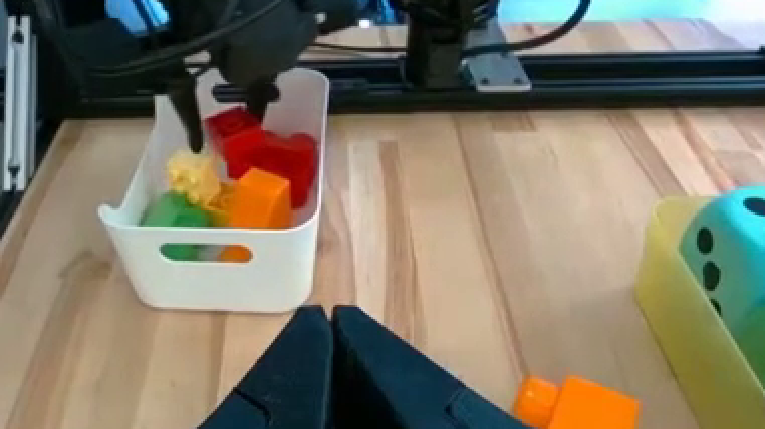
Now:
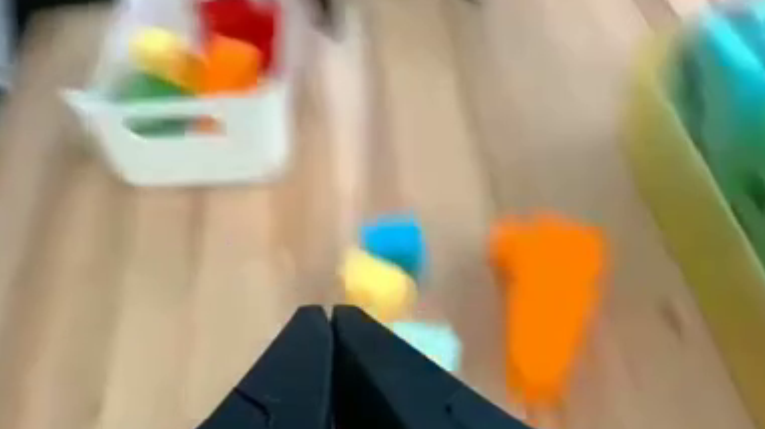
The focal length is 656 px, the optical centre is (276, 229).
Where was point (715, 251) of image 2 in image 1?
[744, 424]
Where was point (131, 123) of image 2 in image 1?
[159, 243]
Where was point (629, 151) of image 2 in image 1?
[644, 311]
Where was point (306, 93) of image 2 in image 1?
[326, 227]
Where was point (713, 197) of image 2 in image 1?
[741, 370]
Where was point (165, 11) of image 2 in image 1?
hidden
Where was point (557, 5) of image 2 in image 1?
[566, 163]
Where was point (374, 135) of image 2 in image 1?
[394, 274]
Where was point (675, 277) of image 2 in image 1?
out of view
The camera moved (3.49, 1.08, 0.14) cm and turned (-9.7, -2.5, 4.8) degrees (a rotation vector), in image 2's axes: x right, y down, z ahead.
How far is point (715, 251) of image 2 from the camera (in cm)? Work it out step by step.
Same point in image 1: (744, 424)
Lens distortion: small
With the camera's turn undone = (744, 424) rotated by (9.7, 2.5, -4.8) degrees = (784, 272)
Parallax in x = 784 − 715 = 69 px
Pixels from centre = 784 − 276 = 508 px
Depth = (focal length × move right − pixels from centre × move ahead) ÷ parallax = (656 × 3.49 − 508 × 0.14) ÷ 69 = (2289.44 − 71.12) ÷ 69 = 2218.32 ÷ 69 = 32.1 cm
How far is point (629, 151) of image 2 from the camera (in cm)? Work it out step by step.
Same point in image 1: (644, 311)
Lens distortion: small
With the camera's turn undone = (644, 311) rotated by (9.7, 2.5, -4.8) degrees = (683, 167)
Parallax in x = 683 − 629 = 54 px
Pixels from centre = 683 − 276 = 407 px
Depth = (focal length × move right − pixels from centre × move ahead) ÷ parallax = (656 × 3.49 − 407 × 0.14) ÷ 54 = (2289.44 − 56.98) ÷ 54 = 2232.46 ÷ 54 = 41.3 cm
